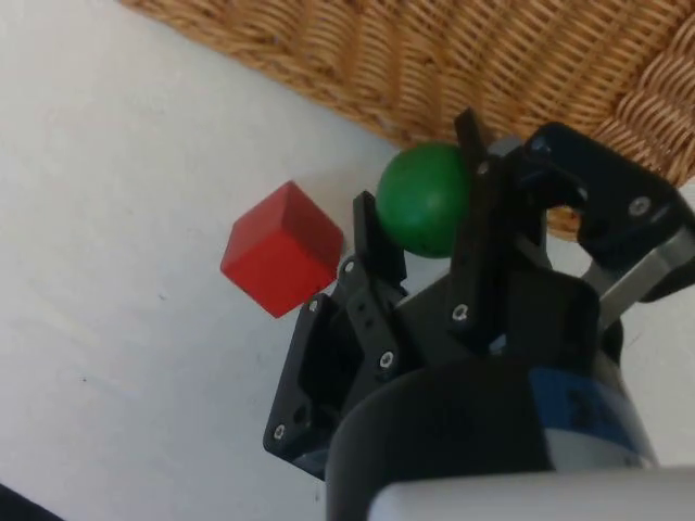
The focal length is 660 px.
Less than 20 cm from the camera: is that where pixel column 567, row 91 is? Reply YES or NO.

NO

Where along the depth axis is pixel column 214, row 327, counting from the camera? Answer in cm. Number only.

46.9

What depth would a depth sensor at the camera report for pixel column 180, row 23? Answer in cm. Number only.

27.8

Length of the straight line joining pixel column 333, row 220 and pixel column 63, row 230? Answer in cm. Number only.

17.3

